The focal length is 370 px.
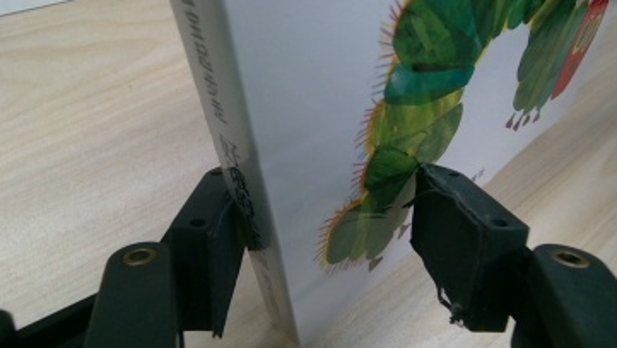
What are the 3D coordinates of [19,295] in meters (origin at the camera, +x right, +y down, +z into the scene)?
(-0.092, 0.039, 0.115)

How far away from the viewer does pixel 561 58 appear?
167 millimetres

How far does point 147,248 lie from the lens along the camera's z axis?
0.225 feet

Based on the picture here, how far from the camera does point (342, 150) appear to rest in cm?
7.6

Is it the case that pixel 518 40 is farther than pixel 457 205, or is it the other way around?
pixel 518 40

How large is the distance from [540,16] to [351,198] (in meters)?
0.087

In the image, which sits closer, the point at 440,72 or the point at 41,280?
the point at 440,72

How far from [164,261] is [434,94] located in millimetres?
70

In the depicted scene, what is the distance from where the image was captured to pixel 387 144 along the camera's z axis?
0.281 feet

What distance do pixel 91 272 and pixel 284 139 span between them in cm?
9.9

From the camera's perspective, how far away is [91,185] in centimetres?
13.7

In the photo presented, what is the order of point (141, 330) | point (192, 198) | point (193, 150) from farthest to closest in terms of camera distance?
1. point (193, 150)
2. point (192, 198)
3. point (141, 330)

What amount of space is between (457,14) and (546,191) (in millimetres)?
139

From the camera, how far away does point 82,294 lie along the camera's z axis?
11.9cm

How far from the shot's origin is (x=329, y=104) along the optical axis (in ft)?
0.219

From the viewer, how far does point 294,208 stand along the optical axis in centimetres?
7.4

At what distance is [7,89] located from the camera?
0.150 metres

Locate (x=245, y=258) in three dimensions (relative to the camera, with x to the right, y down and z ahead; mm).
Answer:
(-22, 30, 131)

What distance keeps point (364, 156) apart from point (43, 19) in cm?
17.9

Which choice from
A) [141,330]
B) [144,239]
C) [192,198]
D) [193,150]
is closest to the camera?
[141,330]

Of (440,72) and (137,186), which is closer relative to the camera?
(440,72)

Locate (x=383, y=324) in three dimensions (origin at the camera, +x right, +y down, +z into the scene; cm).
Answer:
(2.7, 5.5, 13.4)

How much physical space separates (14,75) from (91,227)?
8.1 cm
